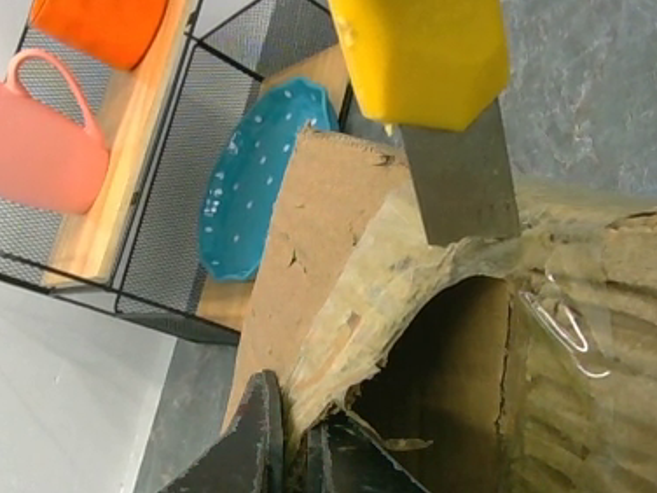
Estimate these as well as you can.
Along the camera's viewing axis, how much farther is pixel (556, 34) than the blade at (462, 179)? 0.365 metres
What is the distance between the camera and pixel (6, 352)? 0.654 metres
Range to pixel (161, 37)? 0.559 metres
